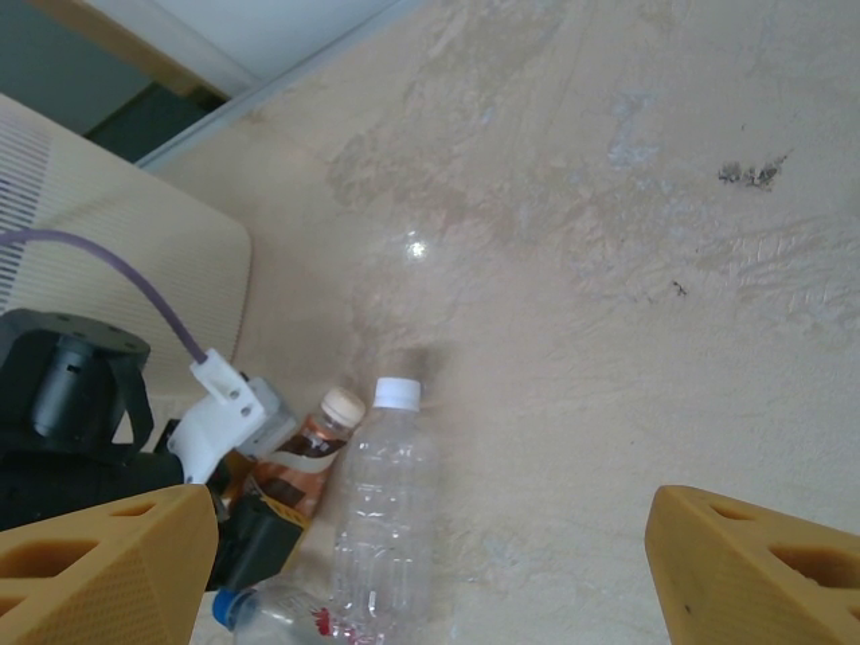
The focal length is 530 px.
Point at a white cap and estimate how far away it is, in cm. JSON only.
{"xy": [395, 393], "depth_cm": 34.9}
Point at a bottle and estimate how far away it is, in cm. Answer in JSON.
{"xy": [383, 550], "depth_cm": 33.7}
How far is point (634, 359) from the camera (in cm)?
30.9
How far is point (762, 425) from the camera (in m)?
0.265
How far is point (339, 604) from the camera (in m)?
0.326
